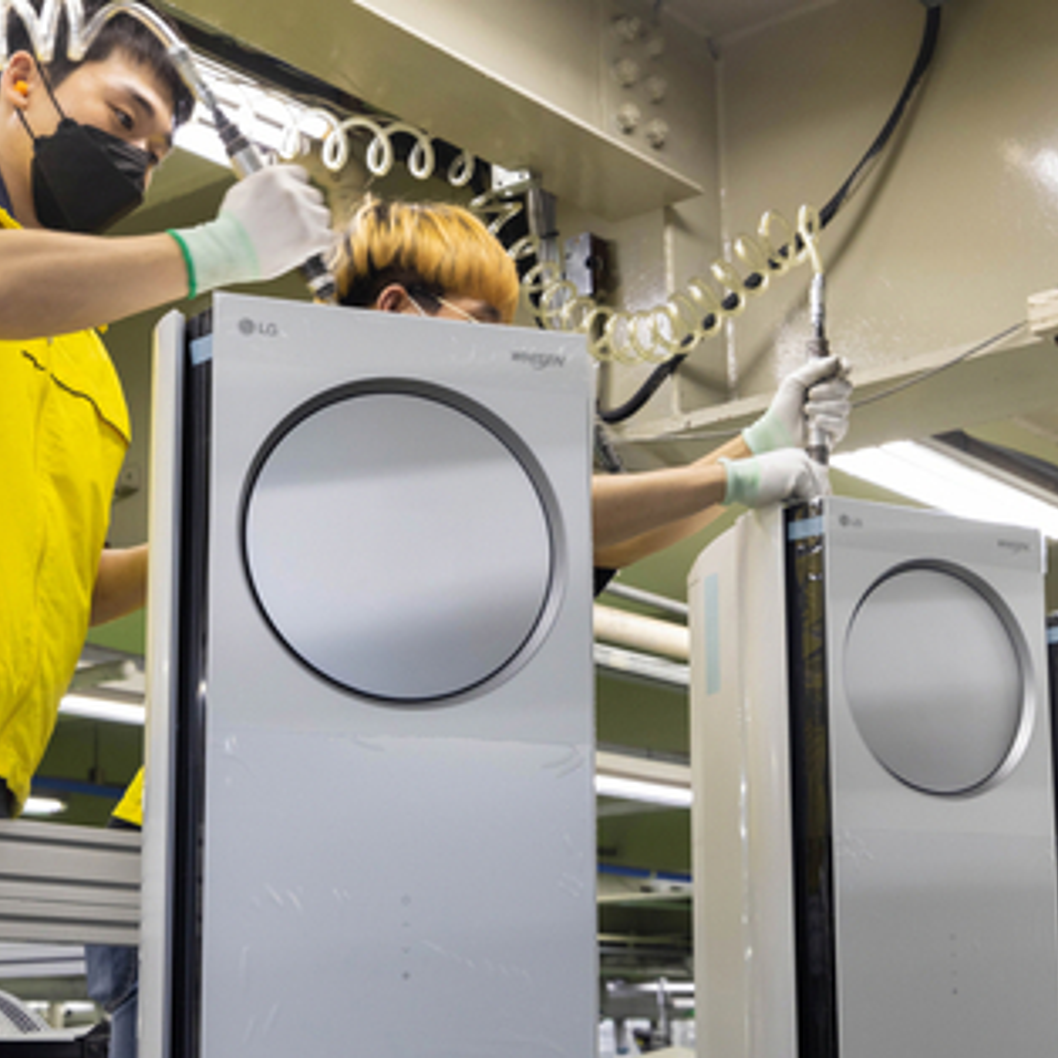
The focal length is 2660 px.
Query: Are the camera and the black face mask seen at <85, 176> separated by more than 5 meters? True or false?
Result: False.
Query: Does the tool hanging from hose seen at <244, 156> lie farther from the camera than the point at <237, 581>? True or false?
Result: True.
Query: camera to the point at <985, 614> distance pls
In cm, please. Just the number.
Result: 300.1
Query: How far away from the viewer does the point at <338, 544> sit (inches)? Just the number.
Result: 91.7
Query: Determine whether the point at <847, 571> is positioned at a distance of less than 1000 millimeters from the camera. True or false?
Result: False.
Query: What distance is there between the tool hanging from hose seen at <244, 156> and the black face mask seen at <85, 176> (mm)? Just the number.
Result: 167
